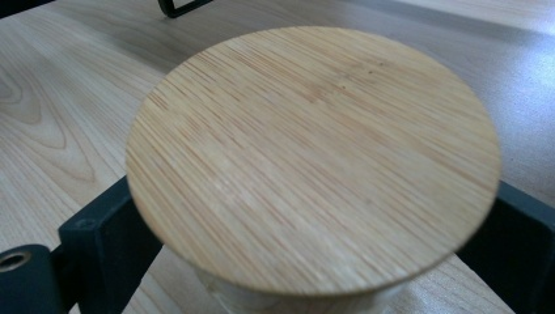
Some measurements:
**More than 5 cm wide: is that true of the lid at <314, 157>? Reply YES or NO.**
YES.

**What's the distance to the lid at <314, 157> from the camera position? Answer in centimeters.**
5.9

